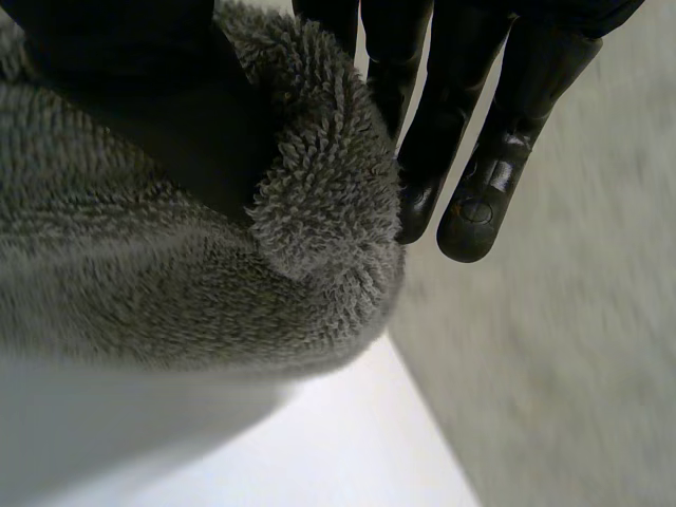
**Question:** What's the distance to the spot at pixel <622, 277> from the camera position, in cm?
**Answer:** 51.7

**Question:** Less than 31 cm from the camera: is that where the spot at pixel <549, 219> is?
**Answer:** No

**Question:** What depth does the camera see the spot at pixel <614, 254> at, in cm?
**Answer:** 52.2

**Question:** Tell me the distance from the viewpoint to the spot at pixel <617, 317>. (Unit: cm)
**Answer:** 51.7

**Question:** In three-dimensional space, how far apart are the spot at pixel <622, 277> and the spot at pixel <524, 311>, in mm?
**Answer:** 123

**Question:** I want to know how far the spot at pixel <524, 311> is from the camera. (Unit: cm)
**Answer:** 55.9

